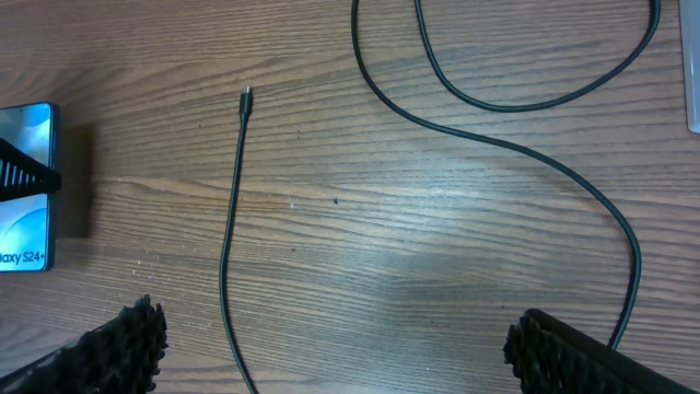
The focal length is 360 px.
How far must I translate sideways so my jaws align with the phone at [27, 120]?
302 millimetres left
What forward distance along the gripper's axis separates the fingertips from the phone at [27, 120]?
around 256 millimetres
